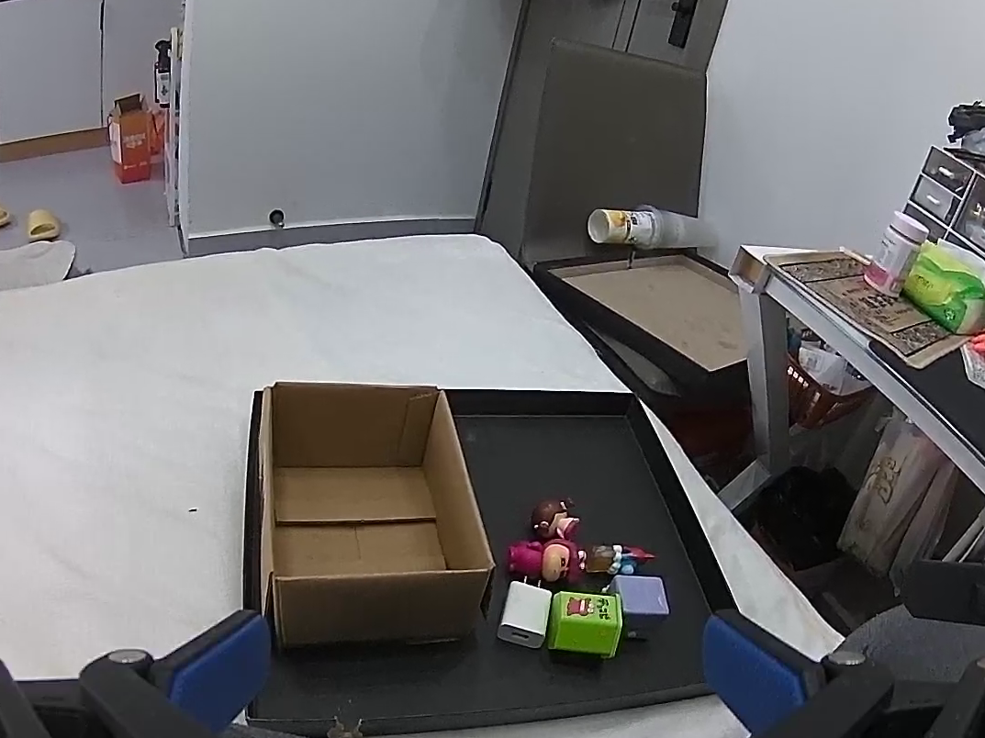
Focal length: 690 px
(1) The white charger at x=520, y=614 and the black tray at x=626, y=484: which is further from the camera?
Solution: the black tray
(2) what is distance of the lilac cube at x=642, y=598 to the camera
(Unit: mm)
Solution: 533mm
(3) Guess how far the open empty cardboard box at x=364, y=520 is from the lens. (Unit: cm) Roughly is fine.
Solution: 57cm
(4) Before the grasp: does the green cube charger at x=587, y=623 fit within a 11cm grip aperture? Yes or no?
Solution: yes
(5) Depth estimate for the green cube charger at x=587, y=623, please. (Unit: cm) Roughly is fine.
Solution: 50cm
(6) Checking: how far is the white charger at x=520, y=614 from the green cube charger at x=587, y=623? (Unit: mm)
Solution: 55mm
